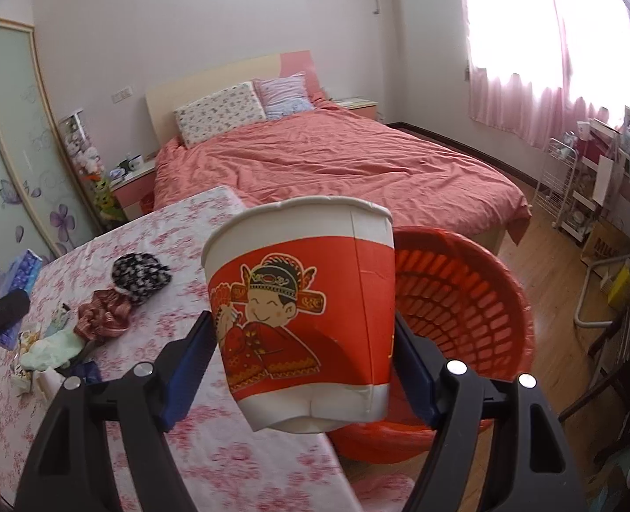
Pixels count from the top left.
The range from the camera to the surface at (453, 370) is 0.07 metres.
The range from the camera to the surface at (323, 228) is 0.10 metres.
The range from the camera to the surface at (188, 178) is 1.29 metres.
